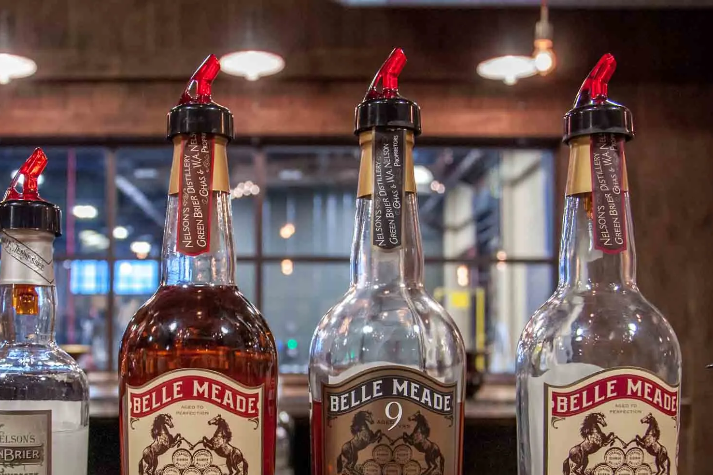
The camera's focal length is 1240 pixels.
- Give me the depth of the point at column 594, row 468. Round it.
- 65 centimeters
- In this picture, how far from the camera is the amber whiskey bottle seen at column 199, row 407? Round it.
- 65 centimeters
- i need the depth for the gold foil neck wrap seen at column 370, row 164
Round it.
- 67 centimeters
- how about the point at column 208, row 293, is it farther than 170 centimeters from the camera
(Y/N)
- N
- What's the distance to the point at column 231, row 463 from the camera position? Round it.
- 65 centimeters
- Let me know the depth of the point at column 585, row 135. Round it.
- 66 centimeters
